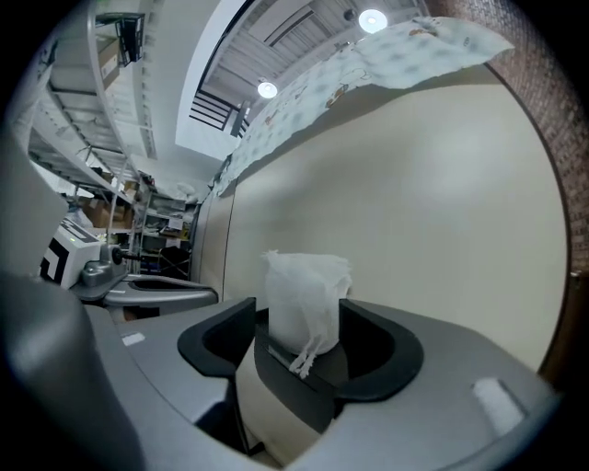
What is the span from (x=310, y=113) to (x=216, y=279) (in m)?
0.837

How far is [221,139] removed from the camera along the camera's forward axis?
7.274 ft

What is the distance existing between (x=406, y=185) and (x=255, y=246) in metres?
0.373

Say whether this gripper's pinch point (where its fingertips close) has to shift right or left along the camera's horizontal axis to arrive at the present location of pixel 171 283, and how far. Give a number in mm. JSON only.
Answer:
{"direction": "left", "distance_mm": 135}

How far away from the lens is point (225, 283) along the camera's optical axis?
55.5cm

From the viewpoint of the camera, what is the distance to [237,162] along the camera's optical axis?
2.091 ft

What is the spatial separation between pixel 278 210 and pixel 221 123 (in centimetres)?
345.6

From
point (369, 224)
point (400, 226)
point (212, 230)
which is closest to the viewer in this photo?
point (400, 226)

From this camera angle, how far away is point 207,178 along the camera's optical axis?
274.8 cm

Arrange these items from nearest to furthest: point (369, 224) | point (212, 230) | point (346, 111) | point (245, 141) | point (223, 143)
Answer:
point (369, 224)
point (346, 111)
point (245, 141)
point (212, 230)
point (223, 143)

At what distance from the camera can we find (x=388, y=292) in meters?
0.143

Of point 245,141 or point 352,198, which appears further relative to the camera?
point 245,141

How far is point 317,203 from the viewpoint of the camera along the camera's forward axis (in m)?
0.250

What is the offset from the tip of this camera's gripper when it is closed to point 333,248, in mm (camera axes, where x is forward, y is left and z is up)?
(105, -65, 26)

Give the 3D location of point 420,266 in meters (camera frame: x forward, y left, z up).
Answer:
(0.124, -0.140, -0.040)

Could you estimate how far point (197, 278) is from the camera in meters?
1.317

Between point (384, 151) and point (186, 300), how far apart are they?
11.74 inches

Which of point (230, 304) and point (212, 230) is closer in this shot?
point (230, 304)

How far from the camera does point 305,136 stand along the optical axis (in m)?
0.303

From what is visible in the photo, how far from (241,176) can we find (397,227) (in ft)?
2.166

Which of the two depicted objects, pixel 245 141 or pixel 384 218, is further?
pixel 245 141

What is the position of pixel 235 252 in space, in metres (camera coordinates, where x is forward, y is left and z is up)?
(0.516, 0.239, -0.084)

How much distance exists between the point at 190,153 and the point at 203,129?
543mm

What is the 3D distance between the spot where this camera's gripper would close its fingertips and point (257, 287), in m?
0.284

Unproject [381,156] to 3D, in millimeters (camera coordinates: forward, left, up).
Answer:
(172, -126, 110)

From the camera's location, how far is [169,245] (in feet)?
7.735

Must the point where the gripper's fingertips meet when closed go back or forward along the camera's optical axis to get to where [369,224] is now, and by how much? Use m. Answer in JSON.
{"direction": "forward", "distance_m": 0.070}
